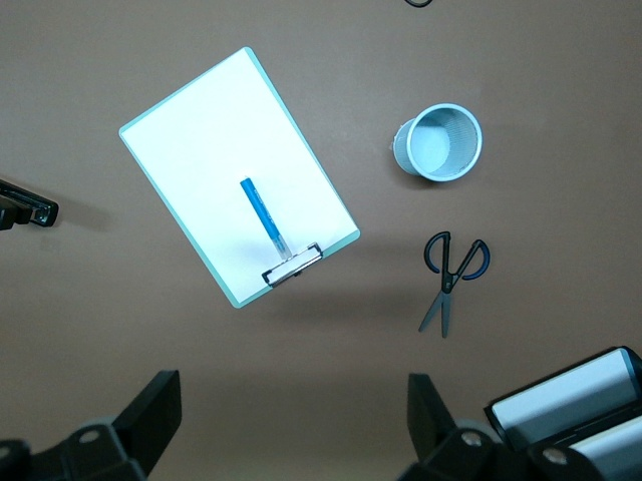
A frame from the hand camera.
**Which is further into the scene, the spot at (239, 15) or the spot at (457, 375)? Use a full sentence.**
As for the spot at (239, 15) and the spot at (457, 375), the farther away is the spot at (457, 375).

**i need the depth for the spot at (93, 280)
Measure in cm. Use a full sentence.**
The depth of the spot at (93, 280) is 58.3 cm.

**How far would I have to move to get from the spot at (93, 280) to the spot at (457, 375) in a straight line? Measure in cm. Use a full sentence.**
The vector from the spot at (93, 280) to the spot at (457, 375) has a length of 58.0 cm.

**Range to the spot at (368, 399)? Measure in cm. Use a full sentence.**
The spot at (368, 399) has a depth from the camera of 61.5 cm.

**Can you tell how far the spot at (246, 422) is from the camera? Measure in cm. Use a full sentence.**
The range from the camera to the spot at (246, 422) is 62.1 cm.

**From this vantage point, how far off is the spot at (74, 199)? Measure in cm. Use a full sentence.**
From the viewpoint of this photo, the spot at (74, 199) is 56.3 cm away.

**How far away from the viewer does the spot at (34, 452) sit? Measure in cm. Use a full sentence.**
Along the camera's viewing axis, the spot at (34, 452) is 62.8 cm out.

